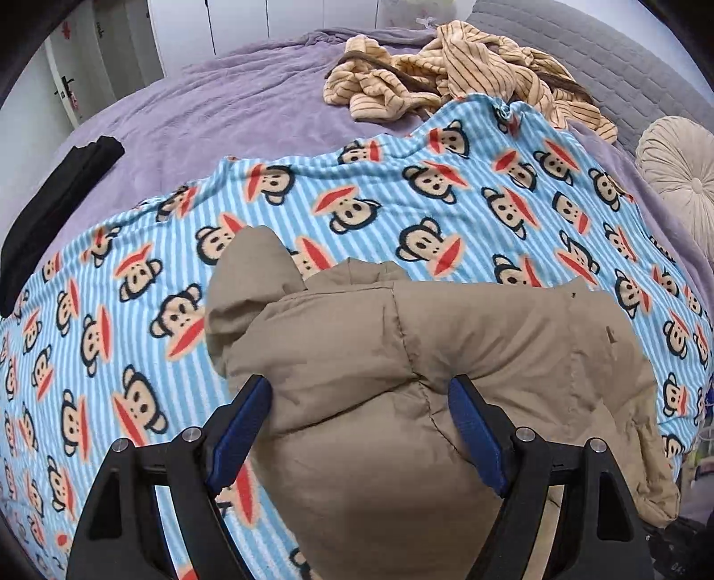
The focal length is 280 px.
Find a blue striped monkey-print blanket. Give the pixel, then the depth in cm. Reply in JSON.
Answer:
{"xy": [134, 312], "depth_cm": 23.8}

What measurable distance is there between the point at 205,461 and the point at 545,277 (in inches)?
14.34

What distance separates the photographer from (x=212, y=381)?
217mm

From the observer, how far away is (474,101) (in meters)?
0.324

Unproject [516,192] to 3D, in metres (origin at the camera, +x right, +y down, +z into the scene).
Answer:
(0.226, -0.160, 0.326)

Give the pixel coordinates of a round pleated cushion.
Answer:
[683, 174]

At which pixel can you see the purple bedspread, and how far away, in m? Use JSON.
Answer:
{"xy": [223, 103], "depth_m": 0.462}

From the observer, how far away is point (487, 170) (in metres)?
0.350

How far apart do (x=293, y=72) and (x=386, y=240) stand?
70.1 centimetres

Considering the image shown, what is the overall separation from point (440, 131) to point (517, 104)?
16.0 centimetres

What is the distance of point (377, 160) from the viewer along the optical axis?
0.362 m

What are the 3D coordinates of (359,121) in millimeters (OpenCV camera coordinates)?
(1, -335, 423)

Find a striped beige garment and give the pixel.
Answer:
(460,76)

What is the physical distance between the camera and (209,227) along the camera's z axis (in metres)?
0.304

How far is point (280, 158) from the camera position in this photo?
1.247 ft

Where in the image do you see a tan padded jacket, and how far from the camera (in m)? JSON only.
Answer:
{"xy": [429, 357], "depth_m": 0.125}

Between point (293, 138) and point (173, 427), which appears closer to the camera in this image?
point (173, 427)

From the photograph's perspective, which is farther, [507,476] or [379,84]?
[379,84]

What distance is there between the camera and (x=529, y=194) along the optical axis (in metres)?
0.322

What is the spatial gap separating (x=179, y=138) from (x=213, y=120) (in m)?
0.086

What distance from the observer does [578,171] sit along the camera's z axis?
12.66 inches

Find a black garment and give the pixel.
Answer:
(58, 201)

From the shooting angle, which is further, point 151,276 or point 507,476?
point 151,276
